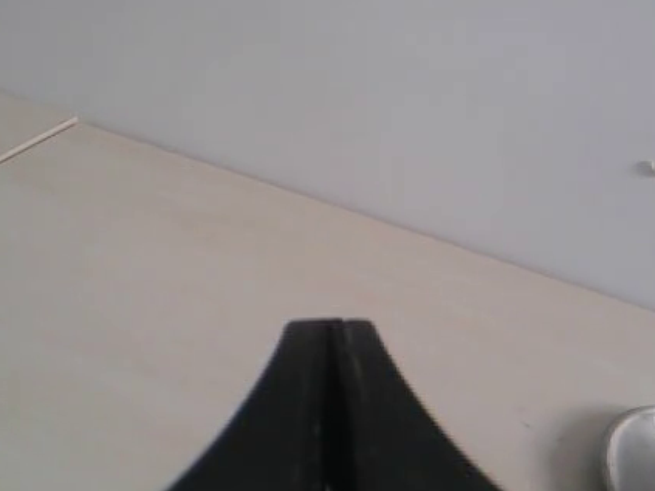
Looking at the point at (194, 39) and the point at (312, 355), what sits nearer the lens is the point at (312, 355).
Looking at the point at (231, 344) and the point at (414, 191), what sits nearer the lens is the point at (231, 344).
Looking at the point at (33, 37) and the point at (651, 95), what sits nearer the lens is the point at (651, 95).
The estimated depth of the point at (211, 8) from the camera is 25.7 in.
